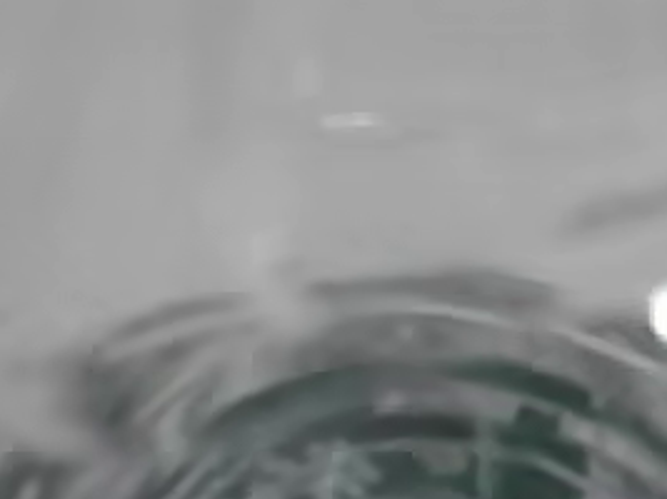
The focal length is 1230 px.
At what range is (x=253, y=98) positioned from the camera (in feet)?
1.078

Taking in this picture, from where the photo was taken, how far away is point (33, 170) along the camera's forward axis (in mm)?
299

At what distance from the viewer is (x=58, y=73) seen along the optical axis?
33.6 cm

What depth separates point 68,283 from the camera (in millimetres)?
263

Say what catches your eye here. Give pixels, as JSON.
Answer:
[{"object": "bottle", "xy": [463, 435]}]

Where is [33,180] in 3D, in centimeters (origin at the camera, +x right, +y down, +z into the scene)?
(-7.0, -1.6, 29.5)

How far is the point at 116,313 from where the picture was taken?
25.6cm

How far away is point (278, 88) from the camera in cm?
33.2

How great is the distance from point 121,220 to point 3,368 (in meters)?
0.055

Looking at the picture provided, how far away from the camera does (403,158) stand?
0.306m

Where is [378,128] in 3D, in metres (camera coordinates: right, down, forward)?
(0.012, -0.031, 0.316)

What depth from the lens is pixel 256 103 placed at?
32.7cm
